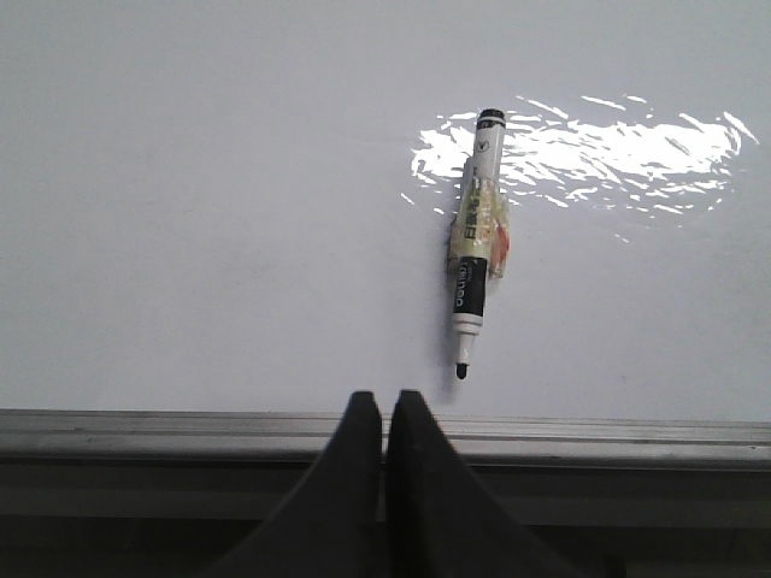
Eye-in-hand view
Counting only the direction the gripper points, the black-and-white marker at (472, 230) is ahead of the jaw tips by 171mm.
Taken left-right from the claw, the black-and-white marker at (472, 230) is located 44mm right.
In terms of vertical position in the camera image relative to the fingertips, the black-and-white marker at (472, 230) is further up.
